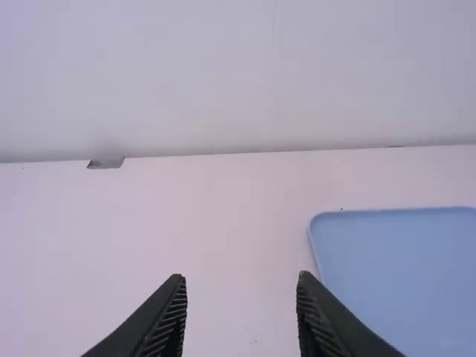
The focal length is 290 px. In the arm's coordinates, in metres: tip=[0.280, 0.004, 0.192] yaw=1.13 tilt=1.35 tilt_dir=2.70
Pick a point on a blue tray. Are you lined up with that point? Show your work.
Blue tray: at (399, 265)
Spot straight below the gripper: below the image
Offset right in the image ≈ 0.193 m
Offset up in the image ≈ 0.166 m
Image right, in the arm's axes = (cos(yaw), sin(yaw)) = (cos(1.13), sin(1.13)) = (0.427, 0.904)
Image up, in the arm's axes = (-sin(yaw), cos(yaw)) = (-0.904, 0.427)
Move = offset right × image right + offset up × image up = 0.193 × (0.427, 0.904) + 0.166 × (-0.904, 0.427) = (-0.068, 0.245) m
Target = tip + move = (0.280, 0.004) + (-0.068, 0.245) = (0.212, 0.249) m
Length of the move = √((-0.068)² + 0.245²) = 0.254 m
Lined up (within 0.02 m)? 0.254 ≥ 0.02, so no
